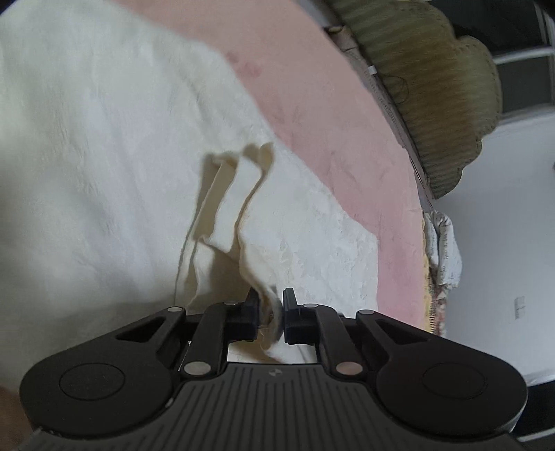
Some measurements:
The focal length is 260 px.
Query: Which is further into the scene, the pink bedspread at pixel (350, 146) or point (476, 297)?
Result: I'd go with point (476, 297).
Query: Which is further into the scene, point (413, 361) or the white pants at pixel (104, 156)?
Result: I'd go with the white pants at pixel (104, 156).
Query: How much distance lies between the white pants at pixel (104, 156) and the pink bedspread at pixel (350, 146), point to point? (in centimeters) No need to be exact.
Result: approx 32 cm
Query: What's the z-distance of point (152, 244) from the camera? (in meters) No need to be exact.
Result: I'd say 0.10 m.
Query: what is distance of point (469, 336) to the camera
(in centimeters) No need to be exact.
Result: Its depth is about 140 cm.
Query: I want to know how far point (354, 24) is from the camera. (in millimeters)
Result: Roughly 950 mm.
